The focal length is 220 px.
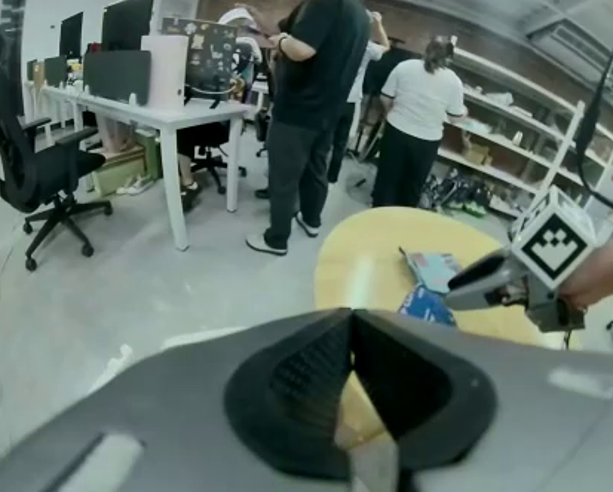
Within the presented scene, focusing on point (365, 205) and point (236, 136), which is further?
point (365, 205)

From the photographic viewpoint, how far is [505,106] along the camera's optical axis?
5.558 ft

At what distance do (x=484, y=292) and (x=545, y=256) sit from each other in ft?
0.291

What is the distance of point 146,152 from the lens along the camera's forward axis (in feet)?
5.207

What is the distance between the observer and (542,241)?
0.484ft

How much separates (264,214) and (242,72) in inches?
45.84

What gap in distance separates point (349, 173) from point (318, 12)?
2222 millimetres

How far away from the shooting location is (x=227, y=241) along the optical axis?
4.624 ft

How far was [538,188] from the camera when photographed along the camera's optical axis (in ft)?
6.883

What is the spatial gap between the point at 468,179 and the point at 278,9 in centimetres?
391.5

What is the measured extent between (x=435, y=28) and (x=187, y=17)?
4.378 metres

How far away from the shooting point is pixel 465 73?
78.12 inches

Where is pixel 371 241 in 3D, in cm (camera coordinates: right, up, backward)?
(13.6, 0.7, -46.0)

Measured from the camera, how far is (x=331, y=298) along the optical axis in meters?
0.342

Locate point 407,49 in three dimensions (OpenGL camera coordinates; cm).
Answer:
(120.5, 244.8, -194.2)

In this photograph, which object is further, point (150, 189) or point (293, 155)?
point (150, 189)

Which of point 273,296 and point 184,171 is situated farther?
point 184,171

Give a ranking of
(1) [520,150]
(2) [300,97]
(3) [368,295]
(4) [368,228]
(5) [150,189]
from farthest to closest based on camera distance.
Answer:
(1) [520,150]
(5) [150,189]
(2) [300,97]
(4) [368,228]
(3) [368,295]

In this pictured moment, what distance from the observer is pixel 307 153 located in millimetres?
1011

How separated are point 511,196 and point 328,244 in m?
3.771

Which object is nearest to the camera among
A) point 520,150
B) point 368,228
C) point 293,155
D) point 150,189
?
point 368,228

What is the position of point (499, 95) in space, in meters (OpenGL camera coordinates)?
(2.348, 1.771, -1.706)

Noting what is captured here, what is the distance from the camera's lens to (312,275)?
1.328 m
